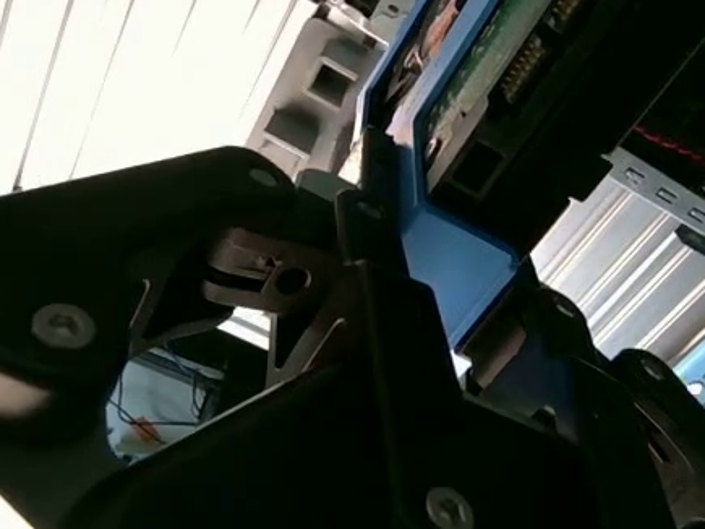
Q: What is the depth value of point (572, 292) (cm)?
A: 56.7
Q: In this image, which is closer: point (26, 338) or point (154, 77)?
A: point (26, 338)
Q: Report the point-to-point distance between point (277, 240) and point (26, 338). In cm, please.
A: 4.4
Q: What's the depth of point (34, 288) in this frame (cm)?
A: 7.4
